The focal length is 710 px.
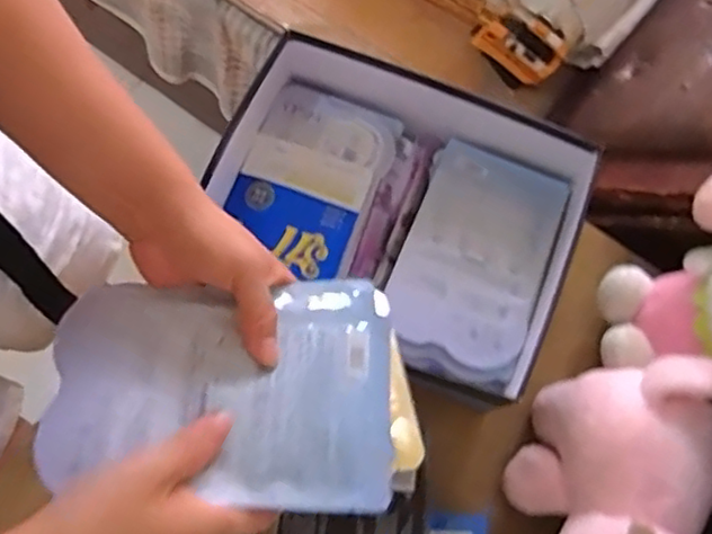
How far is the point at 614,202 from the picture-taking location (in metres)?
0.694

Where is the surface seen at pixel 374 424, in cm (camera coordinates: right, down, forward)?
(1.1, 9.0, 40.7)

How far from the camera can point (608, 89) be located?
77.4cm

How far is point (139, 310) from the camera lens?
435mm

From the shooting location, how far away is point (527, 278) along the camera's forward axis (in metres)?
0.604

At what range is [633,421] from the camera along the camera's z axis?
0.523 metres

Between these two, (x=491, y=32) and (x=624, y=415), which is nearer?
(x=624, y=415)

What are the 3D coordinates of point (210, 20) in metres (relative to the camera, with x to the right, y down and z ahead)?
(-0.183, -0.308, 0.889)

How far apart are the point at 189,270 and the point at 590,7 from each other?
0.611m

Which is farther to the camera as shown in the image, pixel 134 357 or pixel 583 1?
pixel 583 1

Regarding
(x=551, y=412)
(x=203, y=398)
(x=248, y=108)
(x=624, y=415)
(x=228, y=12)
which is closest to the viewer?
(x=203, y=398)

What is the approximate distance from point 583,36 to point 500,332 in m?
0.403

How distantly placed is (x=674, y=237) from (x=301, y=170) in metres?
0.341

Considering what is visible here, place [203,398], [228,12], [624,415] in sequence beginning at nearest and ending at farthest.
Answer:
1. [203,398]
2. [624,415]
3. [228,12]

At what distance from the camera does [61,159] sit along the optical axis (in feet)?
1.319

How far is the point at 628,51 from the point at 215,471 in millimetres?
650

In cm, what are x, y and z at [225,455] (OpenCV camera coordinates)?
(-7.2, 10.5, 39.5)

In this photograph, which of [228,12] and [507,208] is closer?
[507,208]

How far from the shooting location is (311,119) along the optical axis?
0.657 m

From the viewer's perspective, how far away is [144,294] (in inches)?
17.36

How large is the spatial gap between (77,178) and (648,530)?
0.432 meters

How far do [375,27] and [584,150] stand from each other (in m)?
0.361

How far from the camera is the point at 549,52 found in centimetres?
81.1
